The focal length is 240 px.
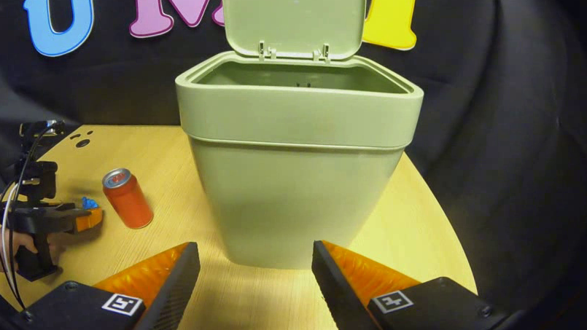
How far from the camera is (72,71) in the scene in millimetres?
249

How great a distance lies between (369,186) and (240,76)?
13.6 centimetres

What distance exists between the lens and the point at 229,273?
188 mm

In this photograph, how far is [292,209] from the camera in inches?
5.18

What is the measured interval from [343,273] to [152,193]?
256 mm

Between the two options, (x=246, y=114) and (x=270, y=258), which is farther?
(x=270, y=258)

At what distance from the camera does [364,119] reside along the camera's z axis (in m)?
0.090

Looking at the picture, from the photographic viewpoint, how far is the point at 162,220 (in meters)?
0.226

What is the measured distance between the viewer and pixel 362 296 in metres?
0.082

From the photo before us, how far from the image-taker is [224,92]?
81 mm

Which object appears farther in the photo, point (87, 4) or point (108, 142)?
point (108, 142)

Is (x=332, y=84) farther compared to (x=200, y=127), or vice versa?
(x=332, y=84)

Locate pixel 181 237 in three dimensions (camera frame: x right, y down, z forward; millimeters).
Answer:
(-111, 89, 213)

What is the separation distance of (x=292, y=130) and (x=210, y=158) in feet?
0.137

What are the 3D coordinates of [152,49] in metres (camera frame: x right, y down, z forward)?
(-0.198, -0.190, 0.254)

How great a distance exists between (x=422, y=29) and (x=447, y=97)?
0.458 feet

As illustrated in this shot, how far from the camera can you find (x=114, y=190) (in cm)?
16.7
